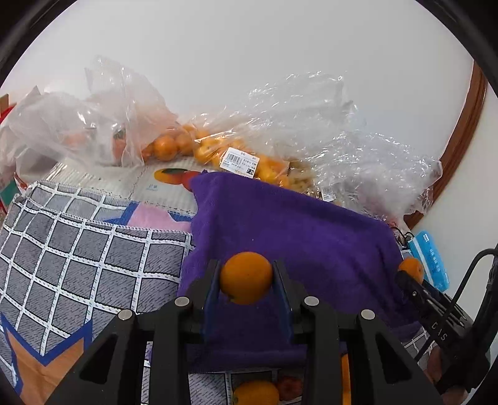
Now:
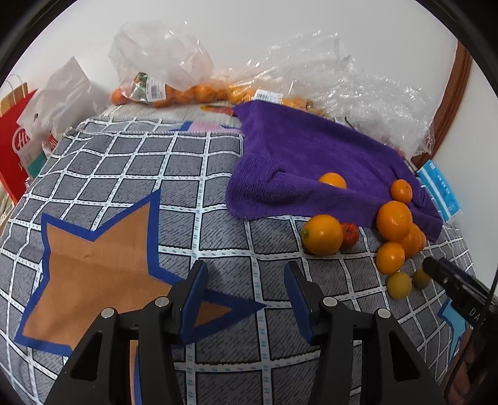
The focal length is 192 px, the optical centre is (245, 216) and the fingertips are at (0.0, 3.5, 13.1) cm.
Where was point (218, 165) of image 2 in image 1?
[149, 301]
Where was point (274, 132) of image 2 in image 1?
[236, 222]
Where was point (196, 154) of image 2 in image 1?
[130, 273]
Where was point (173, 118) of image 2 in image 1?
[118, 195]
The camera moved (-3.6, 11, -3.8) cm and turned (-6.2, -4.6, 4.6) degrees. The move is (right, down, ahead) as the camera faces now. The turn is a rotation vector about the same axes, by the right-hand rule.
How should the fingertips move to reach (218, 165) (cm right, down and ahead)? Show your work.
In image 1: (149, 301)
Lens distortion: too large to triangulate
Estimated depth: about 18.5 cm
Right of the camera = (x - centre x) * depth / focal length = (218 - 245) * 18.5 / 192 = -2.6 cm
Down from the camera = (y - centre y) * depth / focal length = (165 - 216) * 18.5 / 192 = -4.9 cm
From the fingertips = (right, down, depth) - fingertips = (-2.6, -4.9, 18.5) - (0.0, 3.5, 13.1) = (-2.6, -8.4, 5.4) cm
Between the fingers? no
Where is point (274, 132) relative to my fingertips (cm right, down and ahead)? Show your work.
In image 1: (236, 222)
Lens distortion: too large to triangulate
Estimated depth: about 24.7 cm
Right of the camera: about 3.9 cm
Down from the camera: about -11.7 cm
From the fingertips = (right, down, depth) - fingertips = (3.9, -11.7, 24.7) - (0.0, 3.5, 13.1) = (3.9, -15.2, 11.6) cm
Between the fingers? no
